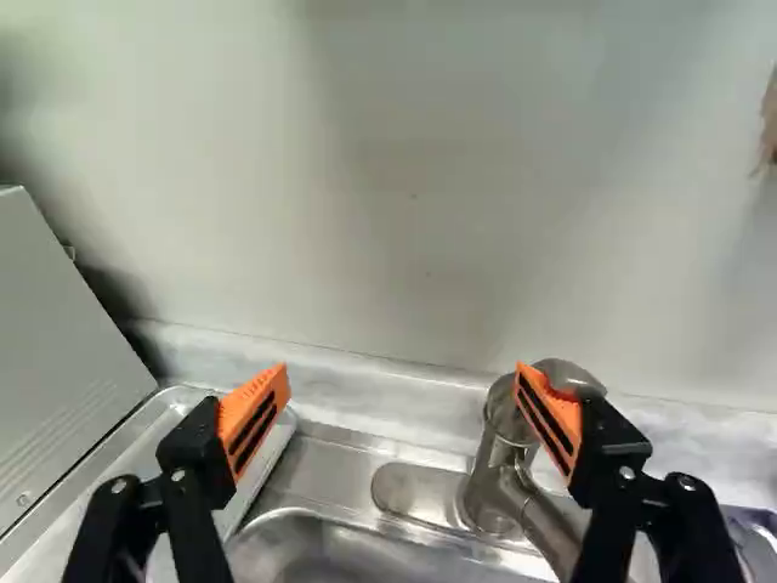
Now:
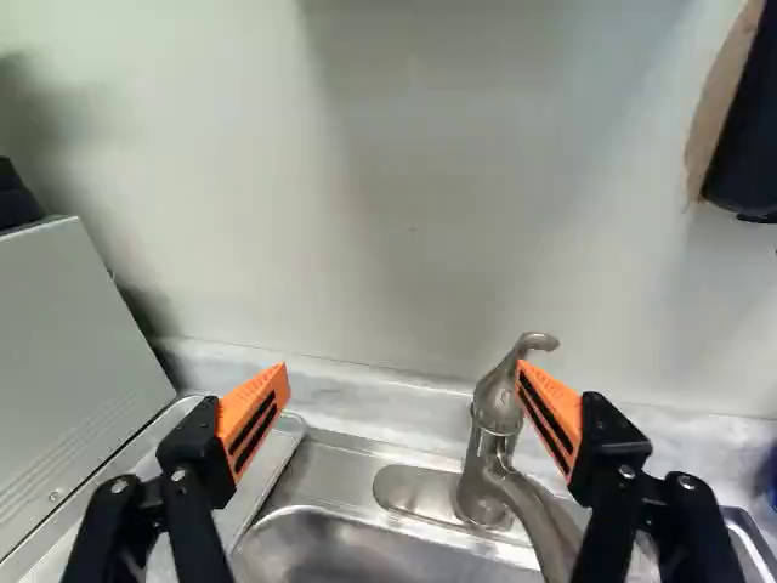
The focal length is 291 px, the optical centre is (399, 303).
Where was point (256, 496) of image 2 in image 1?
[246, 496]
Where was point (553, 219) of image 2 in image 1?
[591, 184]
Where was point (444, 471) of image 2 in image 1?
[450, 471]
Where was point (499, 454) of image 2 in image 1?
[517, 466]
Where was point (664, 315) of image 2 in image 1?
[712, 303]
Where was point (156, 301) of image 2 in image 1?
[124, 282]
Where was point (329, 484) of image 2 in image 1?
[323, 483]
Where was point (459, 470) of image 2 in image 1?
[466, 470]
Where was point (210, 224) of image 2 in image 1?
[178, 193]
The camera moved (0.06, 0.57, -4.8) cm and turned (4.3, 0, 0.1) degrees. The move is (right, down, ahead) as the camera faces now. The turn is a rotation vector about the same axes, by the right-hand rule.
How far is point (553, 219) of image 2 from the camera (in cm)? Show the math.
Match in image 1: (591, 184)
Lens distortion: small
Corrected for the turn = (591, 184) rotated by (-4.3, 0, -0.1) degrees = (586, 208)
Shift in x = 586 − 553 = 33 px
Pixels from centre = 586 − 399 = 187 px
Depth = (focal length × move right − pixels from centre × move ahead) / shift = (291 × 0.06 − 187 × (-4.8)) / 33 = (17.46 − (-897.6)) / 33 = 915.06 / 33 = 27.7 cm
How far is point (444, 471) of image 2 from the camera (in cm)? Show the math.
Match in image 1: (450, 471)
Lens distortion: small
Corrected for the turn = (450, 471) rotated by (-4.3, 0, -0.1) degrees = (453, 501)
Shift in y = 501 − 471 = 30 px
Pixels from centre = 501 − 303 = 198 px
Depth = (focal length × move down − pixels from centre × move ahead) / shift = (291 × 0.57 − 198 × (-4.8)) / 30 = (165.87 − (-950.4)) / 30 = 1116.27 / 30 = 37.2 cm
